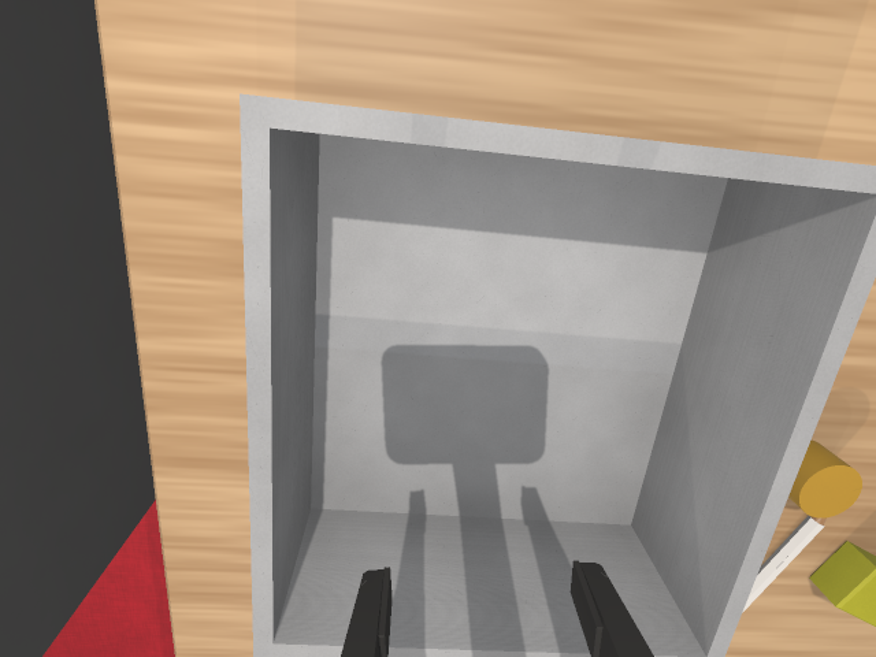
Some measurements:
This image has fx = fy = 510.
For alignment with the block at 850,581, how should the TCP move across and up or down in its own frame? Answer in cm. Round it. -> right by 20 cm; down by 12 cm
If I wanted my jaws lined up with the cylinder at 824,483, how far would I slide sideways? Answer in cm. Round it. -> right by 16 cm
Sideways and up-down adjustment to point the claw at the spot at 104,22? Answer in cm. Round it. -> left by 12 cm; up by 13 cm
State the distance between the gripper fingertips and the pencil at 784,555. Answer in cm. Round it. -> 23 cm
